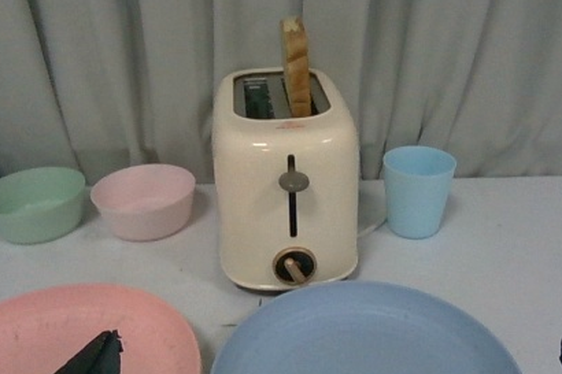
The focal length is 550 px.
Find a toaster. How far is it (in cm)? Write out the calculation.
Position in the image: (285, 171)
Opposite edges: (215, 179), (358, 179)
Span in the image = 358 - 215 = 143 px
Physical span ~ 12.6 cm
Depth = focal length * physical span / span in the image = 550 * 12.6 / 143 = 48.5 cm
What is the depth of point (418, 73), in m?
0.605
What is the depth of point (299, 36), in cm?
46.1
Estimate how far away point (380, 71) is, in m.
0.614
